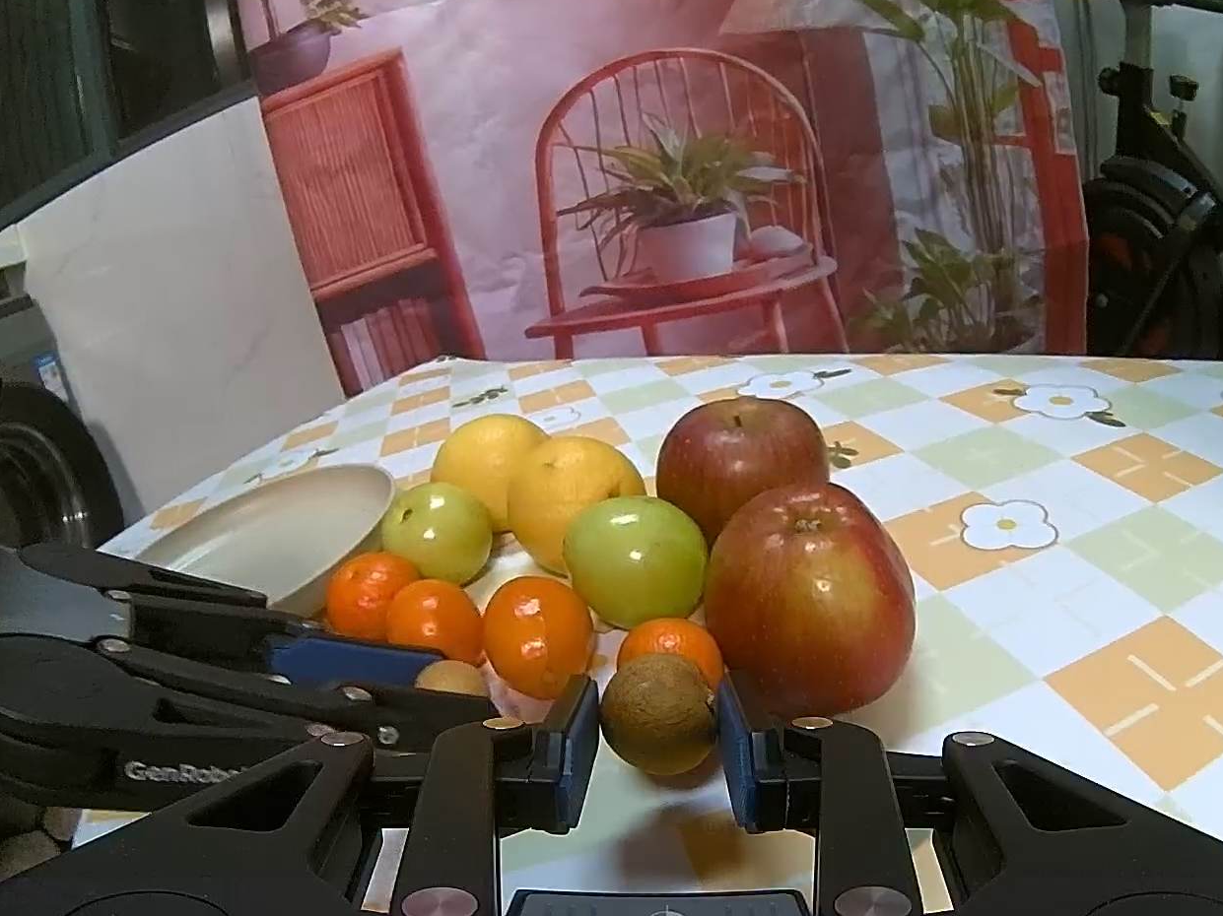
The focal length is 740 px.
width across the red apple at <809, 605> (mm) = 54
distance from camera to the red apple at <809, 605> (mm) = 176
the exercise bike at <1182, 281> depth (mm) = 954
